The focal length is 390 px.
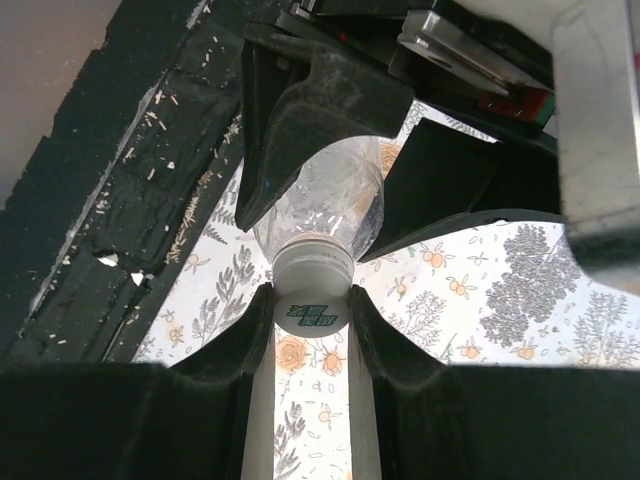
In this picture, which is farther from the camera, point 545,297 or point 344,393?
point 545,297

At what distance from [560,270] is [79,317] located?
0.44 m

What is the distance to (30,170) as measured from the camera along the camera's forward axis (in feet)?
1.00

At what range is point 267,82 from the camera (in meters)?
0.14

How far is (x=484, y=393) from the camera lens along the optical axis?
0.03 m

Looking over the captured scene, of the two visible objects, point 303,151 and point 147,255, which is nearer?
point 303,151

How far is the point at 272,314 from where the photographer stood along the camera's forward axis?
11.3 cm

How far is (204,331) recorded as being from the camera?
328mm

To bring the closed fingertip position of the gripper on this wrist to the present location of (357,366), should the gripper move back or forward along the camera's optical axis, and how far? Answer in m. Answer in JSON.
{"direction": "back", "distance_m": 0.053}

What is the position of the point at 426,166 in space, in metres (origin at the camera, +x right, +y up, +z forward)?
(0.047, 0.035, 0.174)

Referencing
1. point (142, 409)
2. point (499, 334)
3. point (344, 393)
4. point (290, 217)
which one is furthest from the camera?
point (499, 334)

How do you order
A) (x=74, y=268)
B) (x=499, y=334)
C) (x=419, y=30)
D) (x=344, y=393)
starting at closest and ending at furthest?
1. (x=419, y=30)
2. (x=74, y=268)
3. (x=344, y=393)
4. (x=499, y=334)

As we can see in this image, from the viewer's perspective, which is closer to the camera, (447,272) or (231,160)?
(231,160)

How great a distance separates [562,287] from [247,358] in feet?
1.30

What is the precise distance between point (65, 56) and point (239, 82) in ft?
0.45

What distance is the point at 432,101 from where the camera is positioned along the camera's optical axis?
4.81 inches

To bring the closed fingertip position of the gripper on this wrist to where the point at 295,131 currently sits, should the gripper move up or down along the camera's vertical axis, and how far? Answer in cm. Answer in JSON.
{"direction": "up", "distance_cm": 5.0}

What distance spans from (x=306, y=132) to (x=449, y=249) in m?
0.29

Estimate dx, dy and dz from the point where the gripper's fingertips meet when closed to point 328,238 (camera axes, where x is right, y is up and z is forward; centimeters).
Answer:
(0.5, 2.1, 0.4)

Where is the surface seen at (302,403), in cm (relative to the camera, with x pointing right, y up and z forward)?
(-1.6, -13.9, 34.2)

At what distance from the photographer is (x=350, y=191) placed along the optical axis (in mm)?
165

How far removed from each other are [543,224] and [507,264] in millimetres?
55

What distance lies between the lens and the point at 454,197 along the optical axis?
154 mm

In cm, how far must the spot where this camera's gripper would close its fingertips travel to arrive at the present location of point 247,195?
5.1

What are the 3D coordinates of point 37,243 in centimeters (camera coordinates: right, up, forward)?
(-22.3, 0.1, 30.6)

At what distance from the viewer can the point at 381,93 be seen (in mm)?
76

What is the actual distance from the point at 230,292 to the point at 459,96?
261 millimetres
